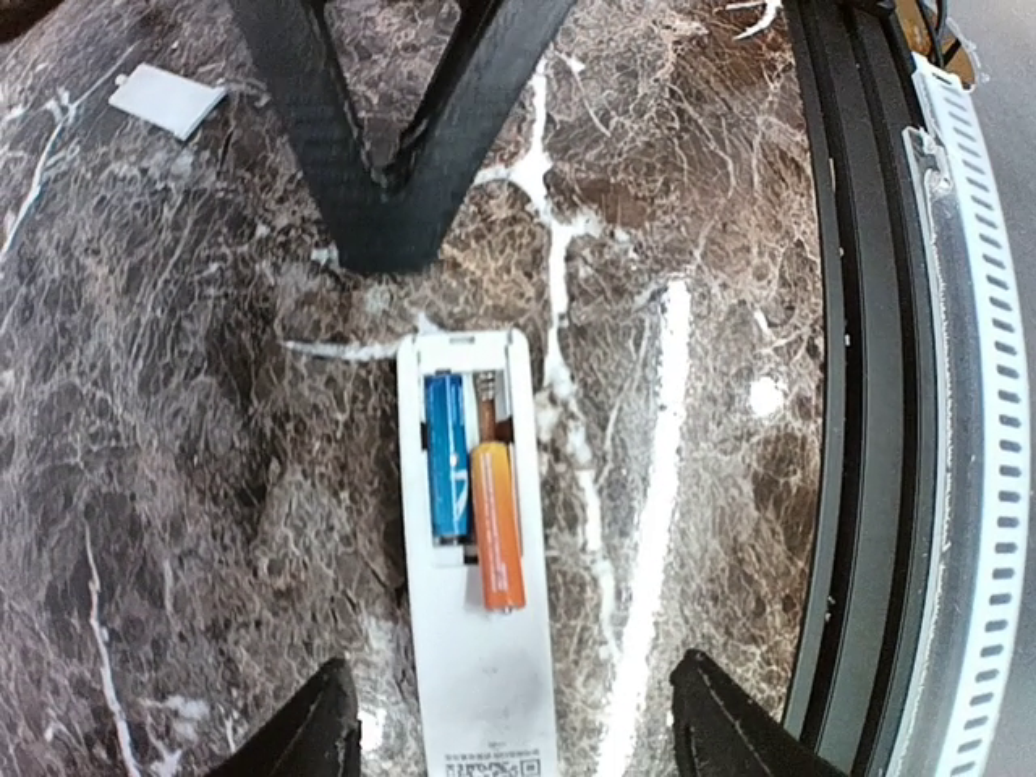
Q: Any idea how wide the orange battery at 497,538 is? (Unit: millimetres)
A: about 10 mm
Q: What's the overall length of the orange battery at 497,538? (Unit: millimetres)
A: about 42 mm
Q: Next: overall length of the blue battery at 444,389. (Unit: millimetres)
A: about 43 mm
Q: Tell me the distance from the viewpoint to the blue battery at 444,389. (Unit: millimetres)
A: about 145 mm
